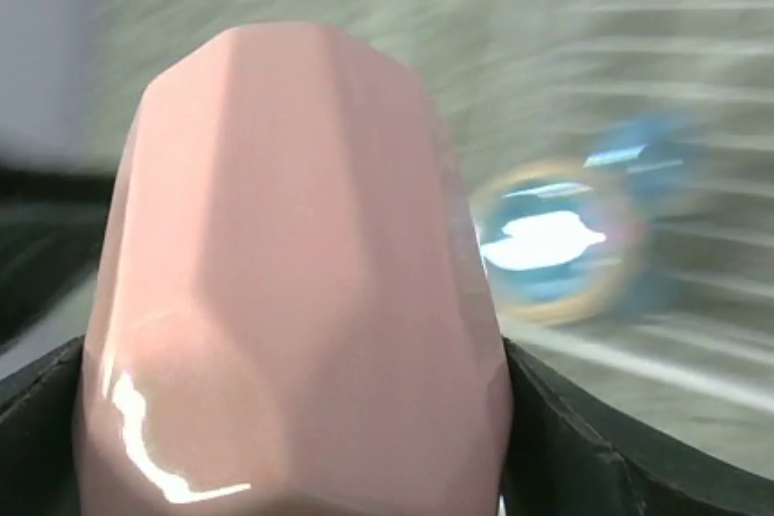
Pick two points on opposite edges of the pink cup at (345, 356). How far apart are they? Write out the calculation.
Real span ~ 7.0 cm
Edge pixels: (91, 323), (508, 378)
Span in pixels = sqrt((508 - 91)**2 + (378 - 323)**2) = 421 px
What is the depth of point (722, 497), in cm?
7.0
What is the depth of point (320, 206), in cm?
11.7
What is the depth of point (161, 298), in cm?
10.6
